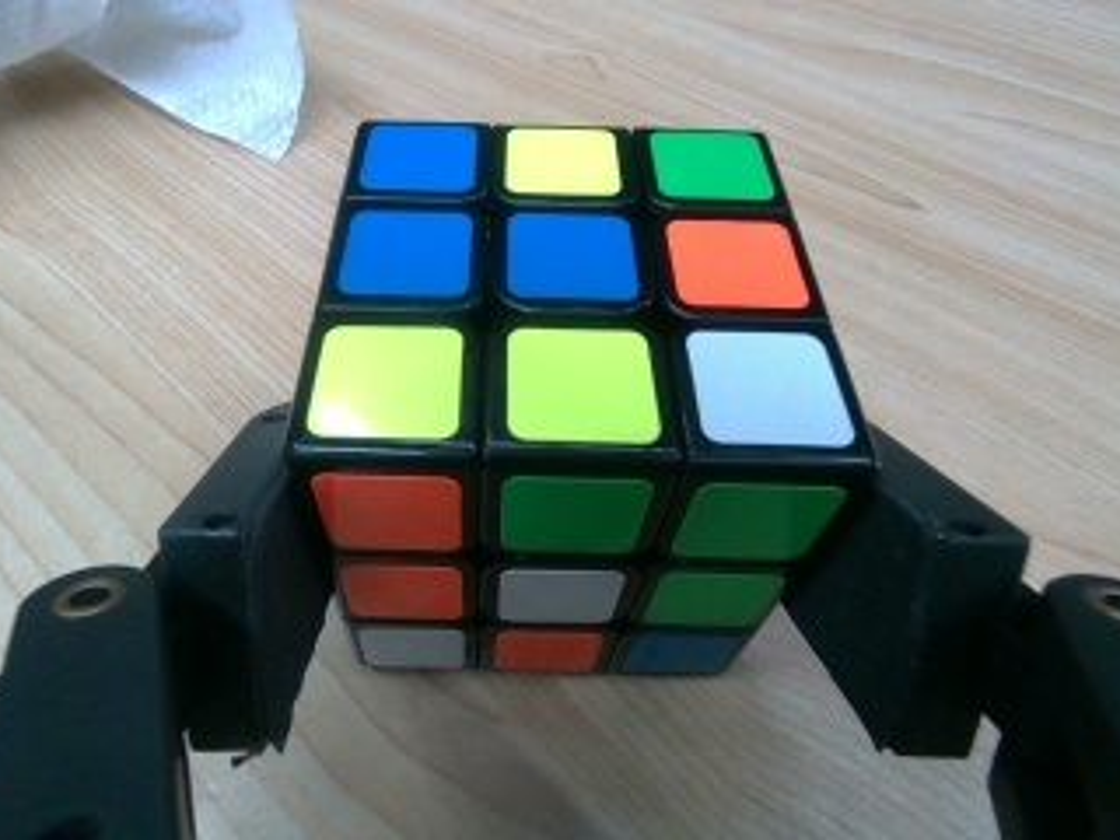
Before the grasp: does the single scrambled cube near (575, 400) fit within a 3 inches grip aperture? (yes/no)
yes
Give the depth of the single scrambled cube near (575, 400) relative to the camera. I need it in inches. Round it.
about 3 inches
